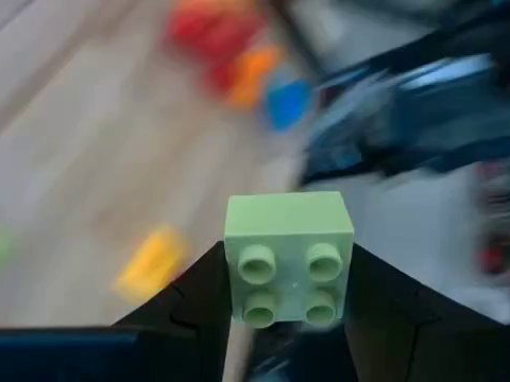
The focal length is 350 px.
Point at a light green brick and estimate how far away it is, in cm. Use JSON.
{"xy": [289, 231], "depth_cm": 8.3}
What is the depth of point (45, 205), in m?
0.256
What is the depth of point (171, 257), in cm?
31.1
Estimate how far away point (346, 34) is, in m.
0.652
